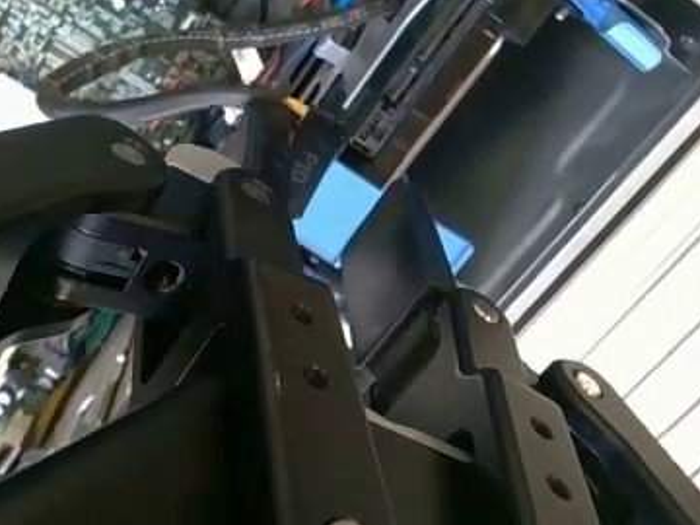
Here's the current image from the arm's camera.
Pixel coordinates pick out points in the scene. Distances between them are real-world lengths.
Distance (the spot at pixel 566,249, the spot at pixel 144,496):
0.167 m
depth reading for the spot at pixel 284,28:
0.205 m
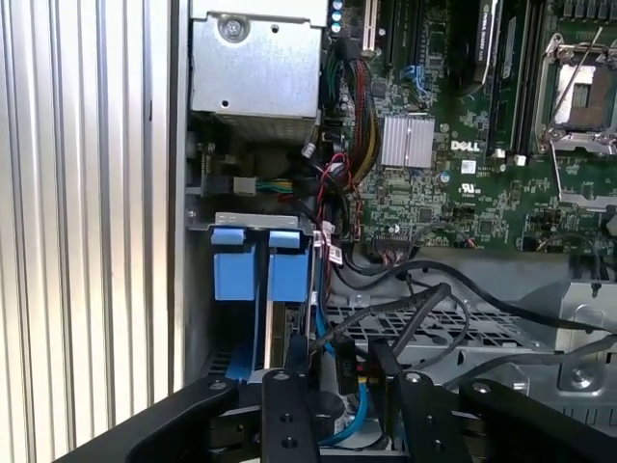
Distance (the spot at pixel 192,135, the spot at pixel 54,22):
0.245 m
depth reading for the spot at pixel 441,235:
0.353 m
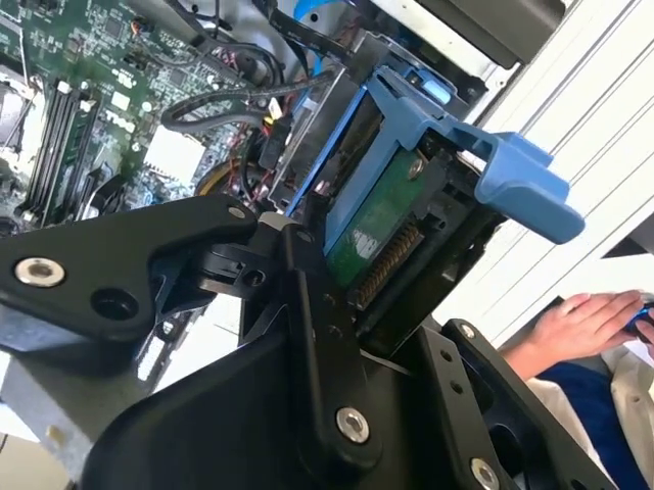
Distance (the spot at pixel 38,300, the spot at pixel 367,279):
0.070 m
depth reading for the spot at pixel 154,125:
0.367 m
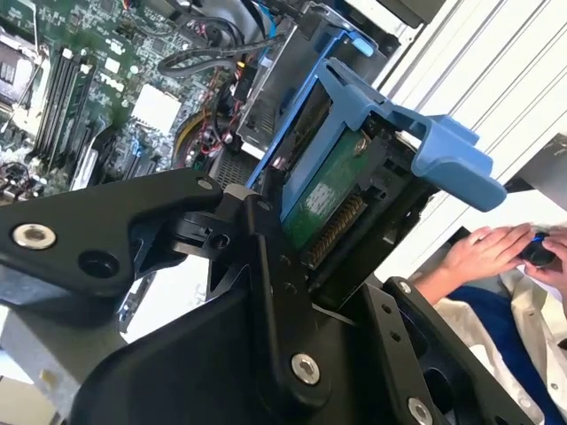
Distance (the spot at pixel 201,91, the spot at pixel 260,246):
0.351 m
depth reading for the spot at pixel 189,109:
0.409 m
